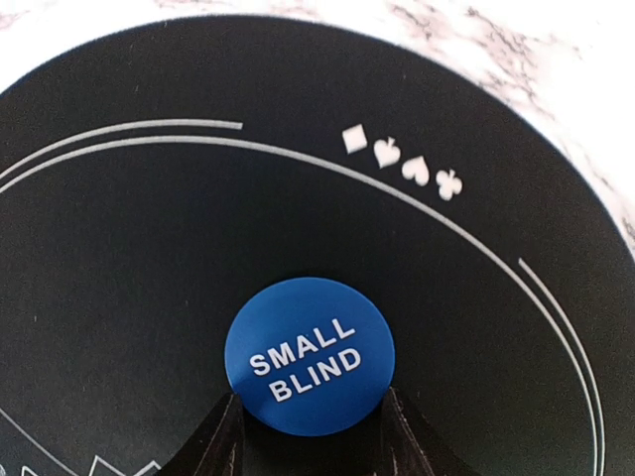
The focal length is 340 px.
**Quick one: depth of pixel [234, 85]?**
10.4 centimeters.

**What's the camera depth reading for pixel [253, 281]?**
9.8 centimeters.

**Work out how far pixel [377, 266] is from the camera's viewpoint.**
9.8 centimeters.

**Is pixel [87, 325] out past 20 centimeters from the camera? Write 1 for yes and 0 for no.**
0

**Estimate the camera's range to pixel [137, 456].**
9.3 centimeters.

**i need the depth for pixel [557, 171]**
10.2 centimeters.

